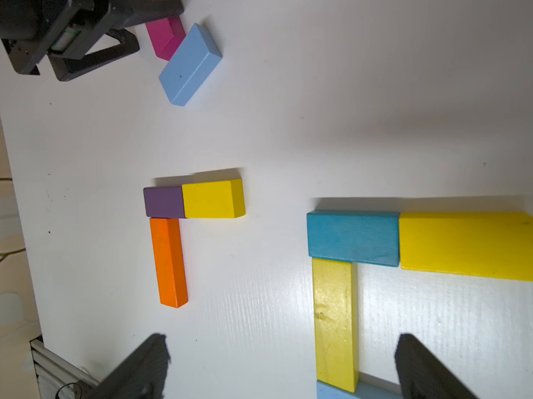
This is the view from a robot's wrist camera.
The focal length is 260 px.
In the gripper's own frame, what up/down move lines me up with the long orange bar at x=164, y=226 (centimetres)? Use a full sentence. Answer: The up/down offset of the long orange bar at x=164, y=226 from the tool axis, in gripper coordinates, is 4.5 centimetres down.
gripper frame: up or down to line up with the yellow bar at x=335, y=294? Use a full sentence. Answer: To aim directly at the yellow bar at x=335, y=294, the end effector must shift, in its own frame, down.
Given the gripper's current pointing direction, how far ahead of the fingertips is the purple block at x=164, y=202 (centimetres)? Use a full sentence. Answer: The remaining forward travel before the fingers are even with the purple block at x=164, y=202 is 16.4 centimetres.
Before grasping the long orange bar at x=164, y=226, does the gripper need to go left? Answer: yep
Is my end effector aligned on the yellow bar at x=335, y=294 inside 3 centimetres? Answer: nope
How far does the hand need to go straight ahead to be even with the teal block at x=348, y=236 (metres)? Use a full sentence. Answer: The forward offset of the teal block at x=348, y=236 from the gripper's fingertips along the tool axis is 0.079 metres.
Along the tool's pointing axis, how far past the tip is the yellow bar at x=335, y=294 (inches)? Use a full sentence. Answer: The along-axis distance from the fingertips to the yellow bar at x=335, y=294 works out to 2.9 inches.
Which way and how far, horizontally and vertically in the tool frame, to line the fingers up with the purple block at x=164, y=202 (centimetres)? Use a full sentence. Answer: To line the gripper up with the purple block at x=164, y=202 in its own frame, it should move 11.1 centimetres left and 2.3 centimetres down.
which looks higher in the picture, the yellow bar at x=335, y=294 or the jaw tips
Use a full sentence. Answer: The yellow bar at x=335, y=294 is higher in the picture.
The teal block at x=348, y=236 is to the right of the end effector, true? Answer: yep
